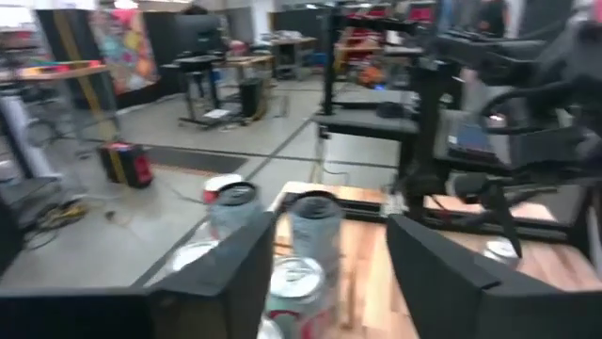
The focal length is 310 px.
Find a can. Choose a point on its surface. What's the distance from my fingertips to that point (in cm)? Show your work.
Where the fingertips would meet: at (331, 225), depth ~ 11.0 cm
Can: at (235, 207), depth ~ 32.5 cm
Forward = object depth - fingertip depth = 32.5 - 11.0 = 21.5 cm
Right of the fingertips ~ -8.3 cm
Down from the fingertips ~ 1.9 cm
Total distance = sqrt(forward**2 + right**2 + down**2) = sqrt(21.5**2 + (-8.3)**2 + 1.9**2) = 23.1 cm
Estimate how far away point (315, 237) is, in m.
0.30
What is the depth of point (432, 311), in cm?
7.6
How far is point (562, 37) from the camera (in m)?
0.32
